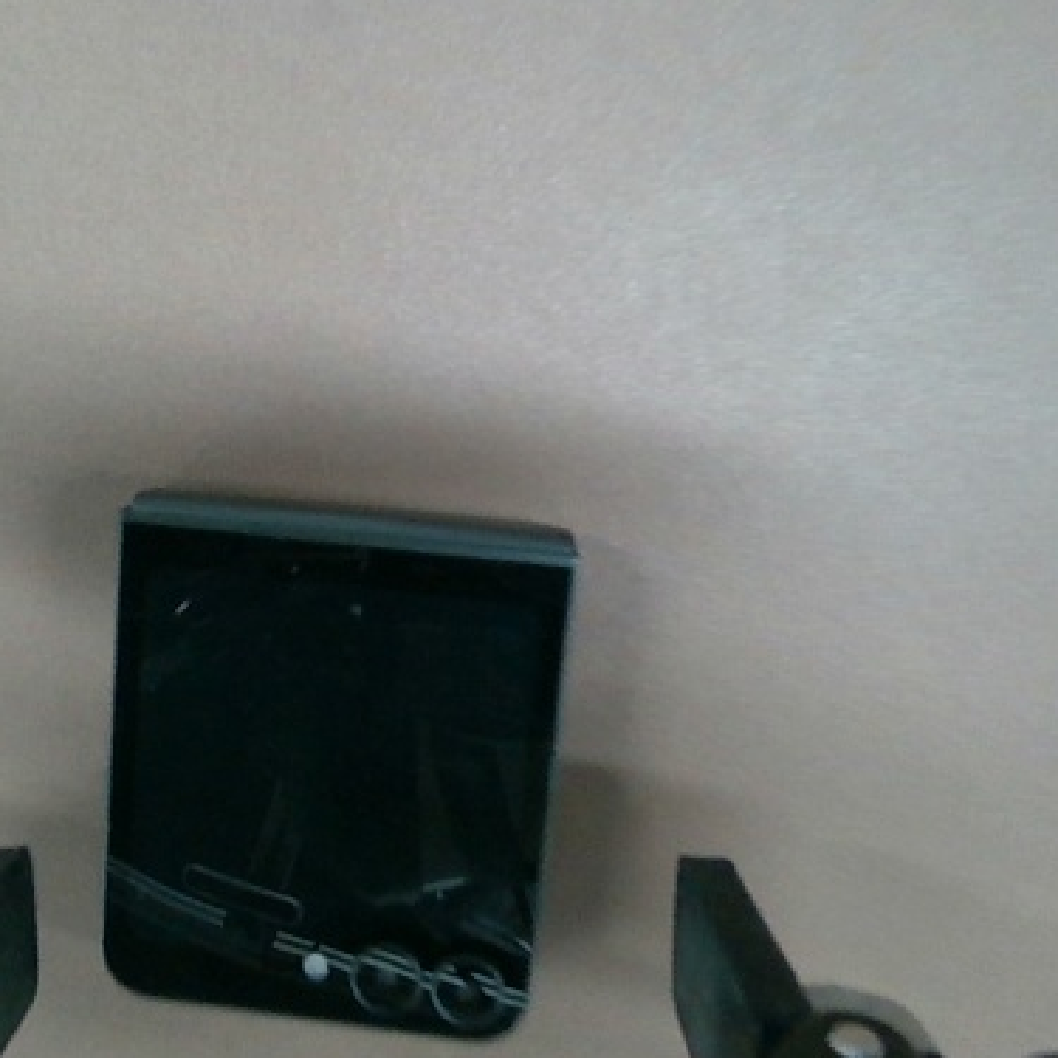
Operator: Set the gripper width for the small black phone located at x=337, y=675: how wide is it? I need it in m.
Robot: 0.069 m
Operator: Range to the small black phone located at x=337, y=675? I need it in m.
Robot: 0.170 m
